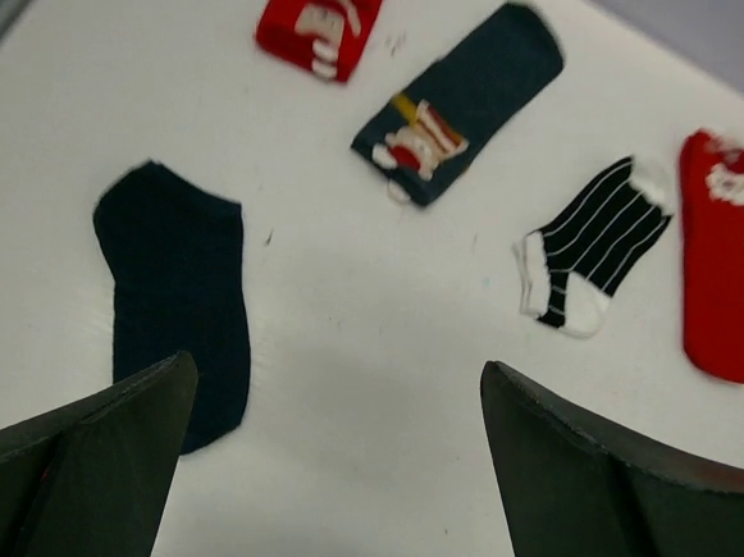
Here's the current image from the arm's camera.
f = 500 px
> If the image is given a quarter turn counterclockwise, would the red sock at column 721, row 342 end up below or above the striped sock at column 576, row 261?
above
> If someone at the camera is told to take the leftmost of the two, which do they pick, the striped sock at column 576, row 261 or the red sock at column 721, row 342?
the striped sock
